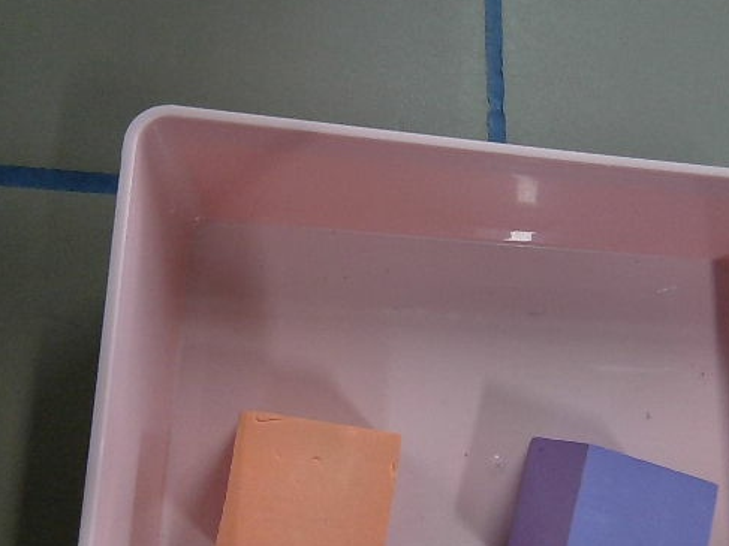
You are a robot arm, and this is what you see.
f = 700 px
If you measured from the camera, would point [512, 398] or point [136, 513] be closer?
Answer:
point [136, 513]
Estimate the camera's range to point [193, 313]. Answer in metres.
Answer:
0.327
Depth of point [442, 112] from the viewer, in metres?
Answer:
0.370
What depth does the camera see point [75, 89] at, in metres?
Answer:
0.343
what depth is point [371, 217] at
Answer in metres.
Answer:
0.330
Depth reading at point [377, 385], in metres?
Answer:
0.334
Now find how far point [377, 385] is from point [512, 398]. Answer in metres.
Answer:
0.068
